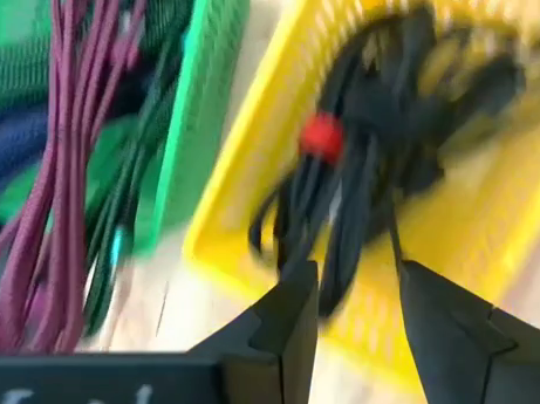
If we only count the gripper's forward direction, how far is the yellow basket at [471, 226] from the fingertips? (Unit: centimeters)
6.1
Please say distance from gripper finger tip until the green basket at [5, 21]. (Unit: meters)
0.203
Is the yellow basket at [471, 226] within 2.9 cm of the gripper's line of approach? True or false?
False.
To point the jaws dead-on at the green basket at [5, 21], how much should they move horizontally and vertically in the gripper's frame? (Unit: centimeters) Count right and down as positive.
[-15.9, -8.0]
